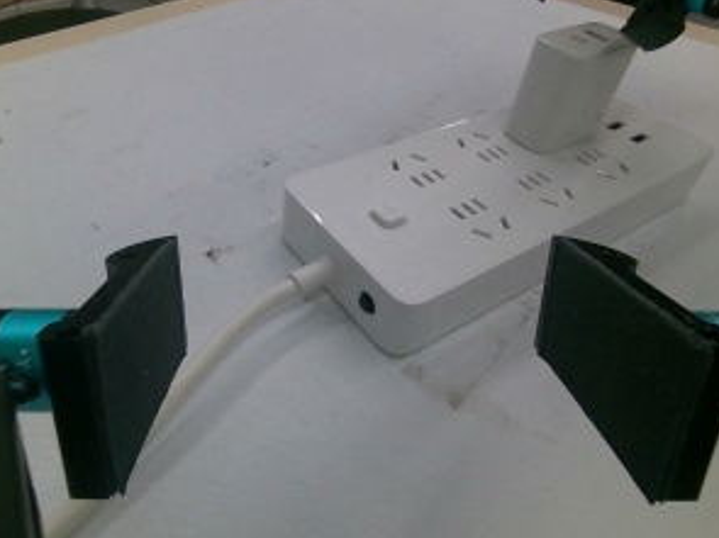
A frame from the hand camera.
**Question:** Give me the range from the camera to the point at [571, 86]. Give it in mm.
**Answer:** Approximately 242 mm.

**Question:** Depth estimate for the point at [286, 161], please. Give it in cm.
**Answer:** Depth: 28.8 cm.

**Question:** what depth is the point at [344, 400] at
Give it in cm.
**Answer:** Depth: 18.6 cm.

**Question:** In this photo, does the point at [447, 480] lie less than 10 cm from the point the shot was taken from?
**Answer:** No

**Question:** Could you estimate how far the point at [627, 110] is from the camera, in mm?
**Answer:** 309 mm from the camera.

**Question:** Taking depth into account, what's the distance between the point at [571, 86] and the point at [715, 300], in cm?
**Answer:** They're about 11.5 cm apart.

